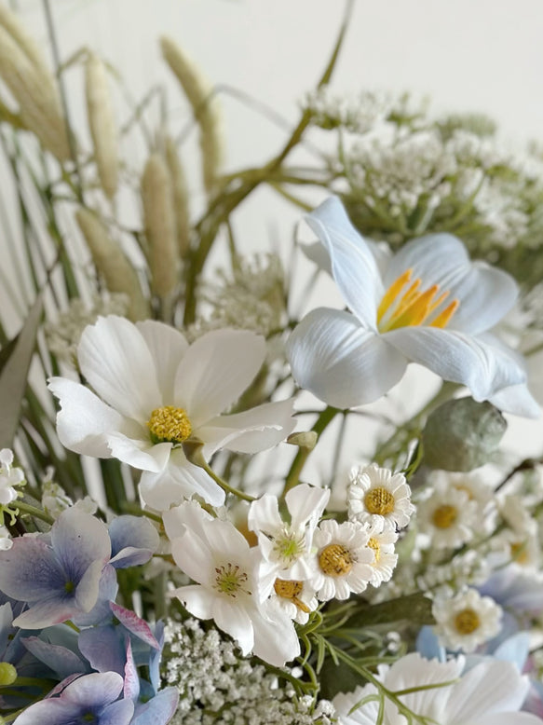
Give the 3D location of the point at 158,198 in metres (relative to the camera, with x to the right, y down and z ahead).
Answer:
(-0.05, -0.08, 0.60)

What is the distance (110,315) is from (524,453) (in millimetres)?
521

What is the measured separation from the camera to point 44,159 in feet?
2.36

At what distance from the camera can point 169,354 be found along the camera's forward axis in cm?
50

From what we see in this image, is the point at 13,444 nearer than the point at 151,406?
No

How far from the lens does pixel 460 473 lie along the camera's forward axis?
1.80ft

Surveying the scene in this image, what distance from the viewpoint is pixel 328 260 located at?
520 millimetres

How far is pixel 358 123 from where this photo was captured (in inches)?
23.4

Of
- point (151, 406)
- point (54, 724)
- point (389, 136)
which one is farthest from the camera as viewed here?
point (389, 136)

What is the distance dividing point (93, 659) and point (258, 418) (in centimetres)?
11

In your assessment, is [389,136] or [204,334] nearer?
[204,334]

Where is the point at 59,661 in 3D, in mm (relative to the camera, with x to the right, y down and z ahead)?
(-78, 109, 438)

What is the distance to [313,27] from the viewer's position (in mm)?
893

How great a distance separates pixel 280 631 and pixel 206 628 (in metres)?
0.08

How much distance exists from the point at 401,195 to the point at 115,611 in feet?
0.90

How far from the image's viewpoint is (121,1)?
0.85m

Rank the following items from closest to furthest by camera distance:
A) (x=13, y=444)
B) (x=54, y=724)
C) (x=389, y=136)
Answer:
1. (x=54, y=724)
2. (x=13, y=444)
3. (x=389, y=136)

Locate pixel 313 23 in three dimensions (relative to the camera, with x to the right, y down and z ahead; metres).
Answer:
(0.03, -0.24, 0.89)

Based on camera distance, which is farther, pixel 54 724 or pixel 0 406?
pixel 0 406

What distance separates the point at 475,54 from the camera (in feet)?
3.07

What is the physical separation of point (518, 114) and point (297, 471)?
503 mm

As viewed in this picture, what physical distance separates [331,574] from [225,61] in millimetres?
536

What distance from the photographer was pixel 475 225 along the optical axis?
63 centimetres
